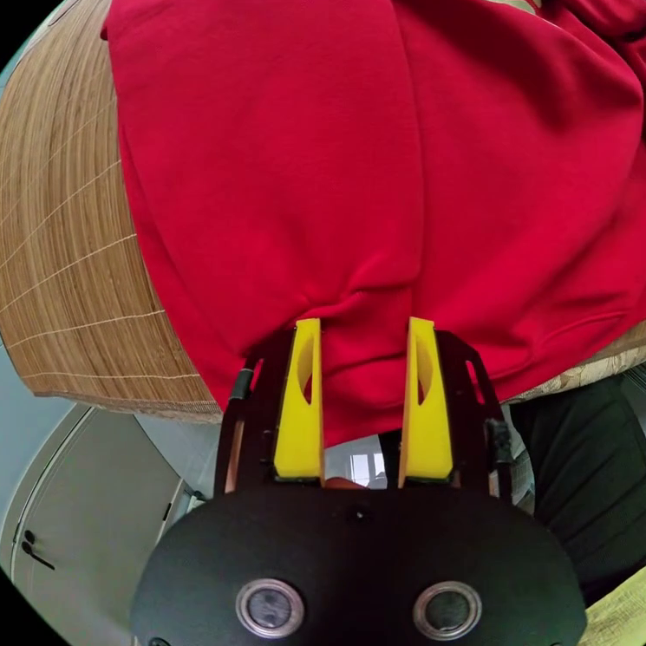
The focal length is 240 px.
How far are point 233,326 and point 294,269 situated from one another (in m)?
0.059

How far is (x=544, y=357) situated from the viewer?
0.510ft

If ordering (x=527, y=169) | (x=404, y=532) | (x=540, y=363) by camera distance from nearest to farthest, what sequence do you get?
1. (x=404, y=532)
2. (x=527, y=169)
3. (x=540, y=363)

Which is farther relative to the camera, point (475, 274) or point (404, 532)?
point (475, 274)

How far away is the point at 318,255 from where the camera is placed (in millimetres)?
144

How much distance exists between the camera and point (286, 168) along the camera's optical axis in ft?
0.416

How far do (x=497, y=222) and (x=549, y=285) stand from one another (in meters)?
0.067

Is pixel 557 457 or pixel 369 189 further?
pixel 557 457

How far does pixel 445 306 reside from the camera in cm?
14.8

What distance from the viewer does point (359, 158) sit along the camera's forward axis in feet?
0.397

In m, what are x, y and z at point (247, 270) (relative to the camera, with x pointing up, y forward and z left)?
(0.033, 0.152, 0.049)

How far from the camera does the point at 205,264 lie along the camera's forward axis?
153 millimetres

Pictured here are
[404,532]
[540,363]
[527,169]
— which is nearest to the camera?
[404,532]

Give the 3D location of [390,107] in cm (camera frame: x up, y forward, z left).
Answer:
(12.6, 10.6, -3.4)

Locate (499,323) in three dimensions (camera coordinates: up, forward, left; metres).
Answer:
(0.000, 0.143, -0.123)

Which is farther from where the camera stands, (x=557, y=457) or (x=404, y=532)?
(x=557, y=457)

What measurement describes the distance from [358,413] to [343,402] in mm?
16

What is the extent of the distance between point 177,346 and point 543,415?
0.463m

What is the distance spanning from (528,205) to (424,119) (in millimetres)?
91

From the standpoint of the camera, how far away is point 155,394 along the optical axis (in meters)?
0.232

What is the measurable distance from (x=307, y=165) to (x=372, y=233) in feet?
0.183

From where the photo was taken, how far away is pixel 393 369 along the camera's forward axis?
0.163 metres

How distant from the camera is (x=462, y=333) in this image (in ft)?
0.494
